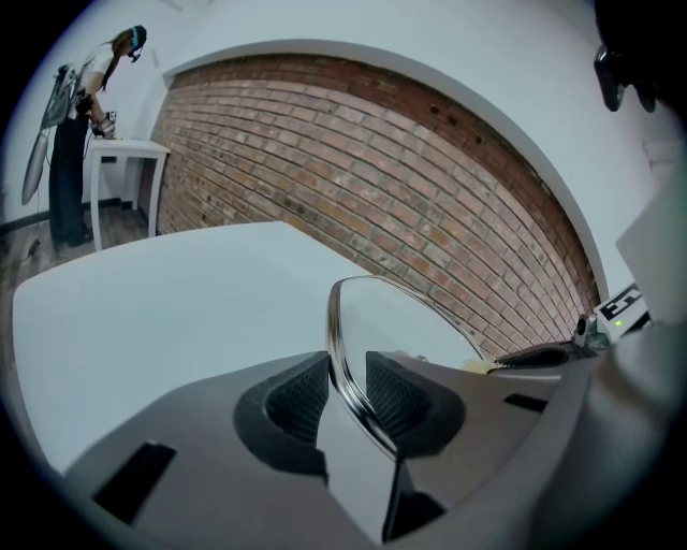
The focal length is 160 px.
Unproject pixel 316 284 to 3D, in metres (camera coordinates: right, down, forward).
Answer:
(-0.055, 0.020, 0.298)

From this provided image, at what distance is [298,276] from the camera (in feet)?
0.946

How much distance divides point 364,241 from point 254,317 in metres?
0.480

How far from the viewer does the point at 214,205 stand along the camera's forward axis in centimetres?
66.8

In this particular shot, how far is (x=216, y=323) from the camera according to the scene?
0.136m

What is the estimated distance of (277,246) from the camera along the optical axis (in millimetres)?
340

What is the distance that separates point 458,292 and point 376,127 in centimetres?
69.3

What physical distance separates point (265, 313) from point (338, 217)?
0.474 metres

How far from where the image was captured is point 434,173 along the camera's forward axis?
1.525 ft

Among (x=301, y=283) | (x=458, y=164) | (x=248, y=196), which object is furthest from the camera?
(x=248, y=196)

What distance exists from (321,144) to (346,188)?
0.657ft

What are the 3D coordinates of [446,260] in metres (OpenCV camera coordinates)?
(0.372, -0.048, 0.544)

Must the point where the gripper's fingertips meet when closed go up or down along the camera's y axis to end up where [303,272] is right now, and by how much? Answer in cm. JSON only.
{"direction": "up", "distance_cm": 5.6}

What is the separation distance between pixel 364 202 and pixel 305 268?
14.02 inches

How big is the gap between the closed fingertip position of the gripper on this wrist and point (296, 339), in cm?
9.7

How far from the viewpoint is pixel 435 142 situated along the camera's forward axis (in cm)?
42.8

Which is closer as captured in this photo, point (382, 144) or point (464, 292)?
point (382, 144)

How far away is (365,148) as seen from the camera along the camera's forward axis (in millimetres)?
484

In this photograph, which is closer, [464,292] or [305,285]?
[305,285]

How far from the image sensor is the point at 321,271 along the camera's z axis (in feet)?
1.151

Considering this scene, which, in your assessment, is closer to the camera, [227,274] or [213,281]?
[213,281]

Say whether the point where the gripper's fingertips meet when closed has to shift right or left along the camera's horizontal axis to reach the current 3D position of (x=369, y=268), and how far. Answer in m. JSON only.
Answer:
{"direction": "right", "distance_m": 0.084}

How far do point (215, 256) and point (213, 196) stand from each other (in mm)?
760

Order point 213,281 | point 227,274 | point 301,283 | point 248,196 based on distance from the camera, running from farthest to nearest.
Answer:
point 248,196, point 301,283, point 227,274, point 213,281

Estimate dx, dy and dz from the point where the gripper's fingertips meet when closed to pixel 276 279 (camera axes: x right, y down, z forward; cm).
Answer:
(-11.9, -4.3, 13.8)

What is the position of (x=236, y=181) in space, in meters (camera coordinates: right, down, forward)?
(-0.502, -0.428, 0.607)

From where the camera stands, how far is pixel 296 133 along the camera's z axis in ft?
1.656
